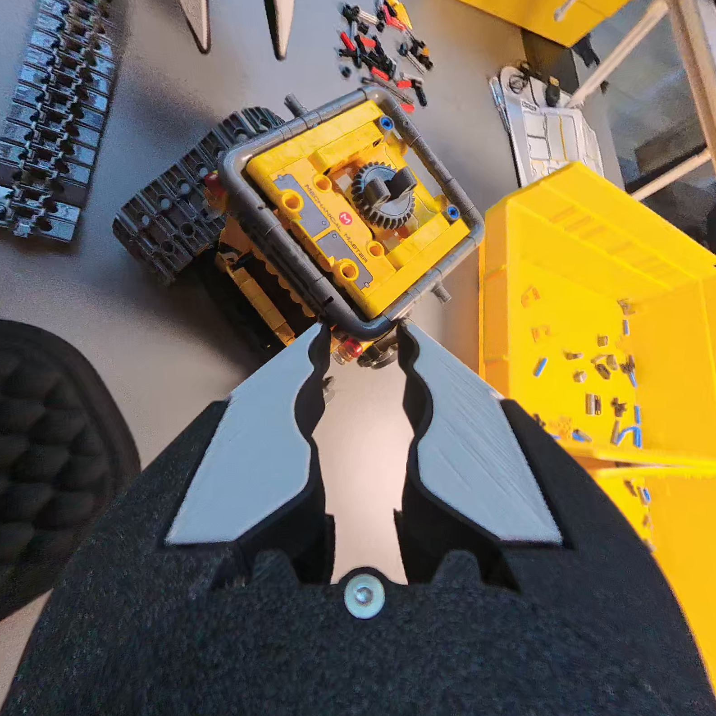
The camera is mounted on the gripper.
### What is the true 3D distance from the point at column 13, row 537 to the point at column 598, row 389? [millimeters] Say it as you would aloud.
Four hundred eighty-one millimetres.

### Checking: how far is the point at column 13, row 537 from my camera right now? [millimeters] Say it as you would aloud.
One hundred fifty-six millimetres.

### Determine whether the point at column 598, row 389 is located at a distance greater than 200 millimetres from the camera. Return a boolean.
True

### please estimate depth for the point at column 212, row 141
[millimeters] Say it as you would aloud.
One hundred seventy-four millimetres.

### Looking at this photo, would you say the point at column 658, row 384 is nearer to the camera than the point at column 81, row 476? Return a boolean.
False

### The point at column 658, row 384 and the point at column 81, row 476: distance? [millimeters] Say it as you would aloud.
Five hundred forty-two millimetres.

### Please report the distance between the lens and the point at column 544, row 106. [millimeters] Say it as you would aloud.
Four hundred forty-five millimetres.

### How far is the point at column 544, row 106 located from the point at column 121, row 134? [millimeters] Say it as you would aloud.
Four hundred seventy millimetres.

